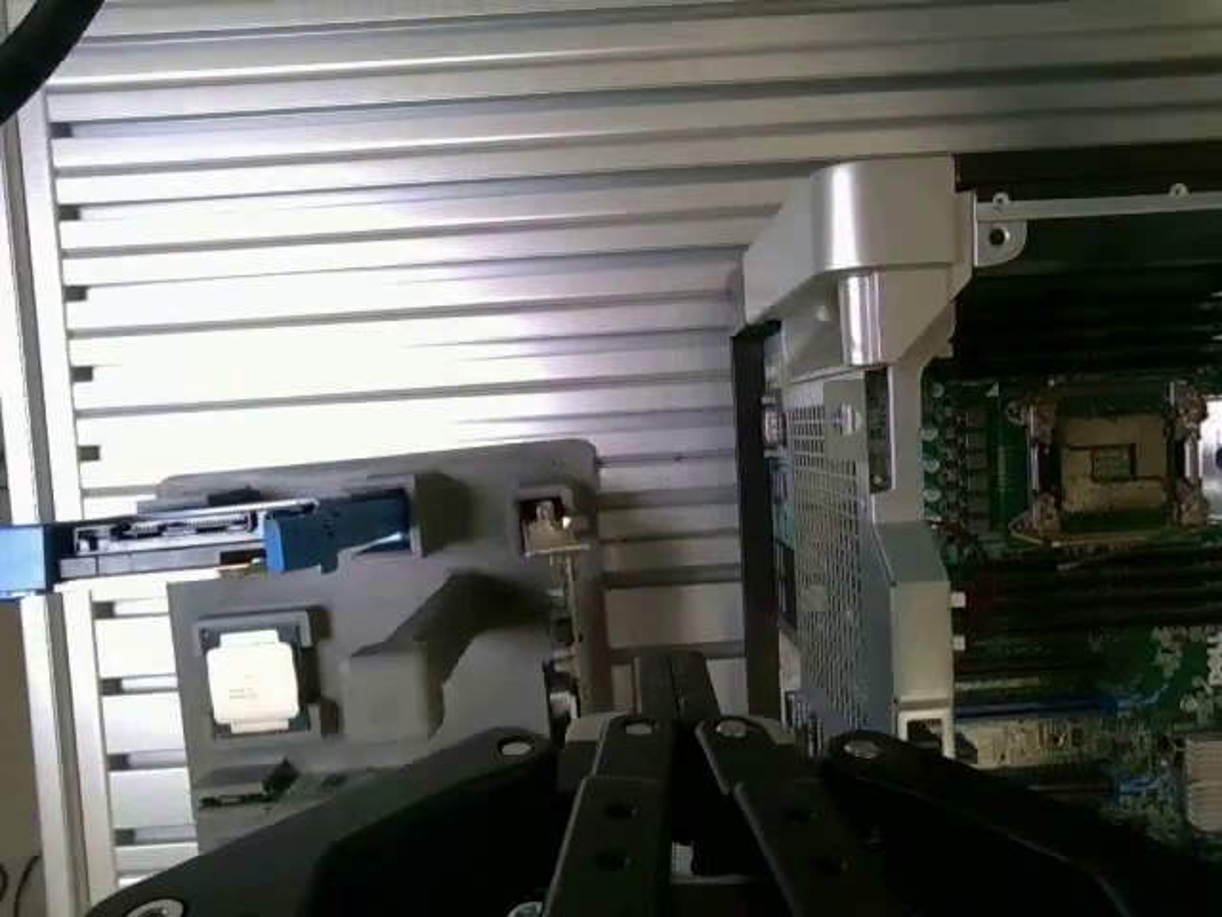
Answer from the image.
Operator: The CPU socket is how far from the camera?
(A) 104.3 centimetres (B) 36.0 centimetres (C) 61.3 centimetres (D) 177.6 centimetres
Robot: B
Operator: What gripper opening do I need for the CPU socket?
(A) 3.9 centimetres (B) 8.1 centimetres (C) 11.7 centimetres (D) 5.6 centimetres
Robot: B
